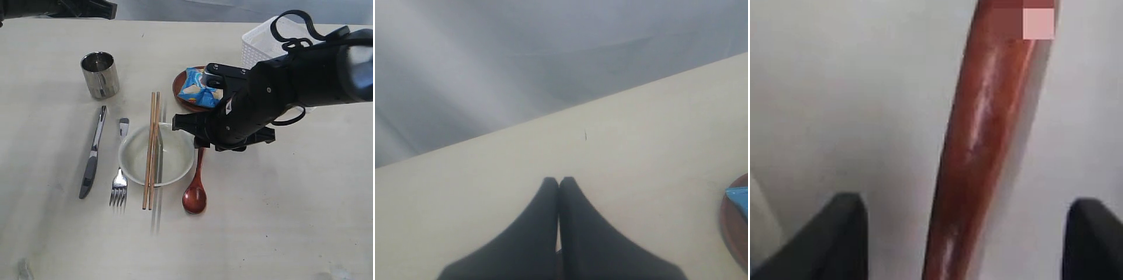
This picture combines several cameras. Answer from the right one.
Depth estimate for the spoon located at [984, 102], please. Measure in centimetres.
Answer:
14.3 cm
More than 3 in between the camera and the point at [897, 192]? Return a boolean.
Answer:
True
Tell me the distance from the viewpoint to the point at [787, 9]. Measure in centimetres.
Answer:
16.8 cm
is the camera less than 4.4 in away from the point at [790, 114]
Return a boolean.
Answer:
False
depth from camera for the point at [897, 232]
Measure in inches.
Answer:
6.5 in
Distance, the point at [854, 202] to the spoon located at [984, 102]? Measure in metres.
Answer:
0.041 m
